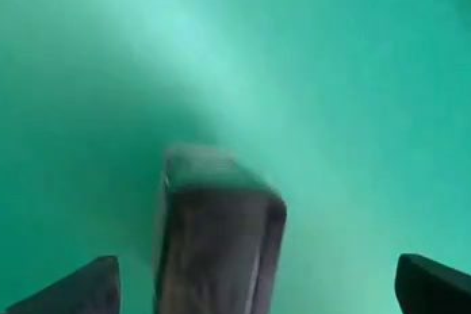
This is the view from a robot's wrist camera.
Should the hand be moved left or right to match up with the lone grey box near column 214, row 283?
left

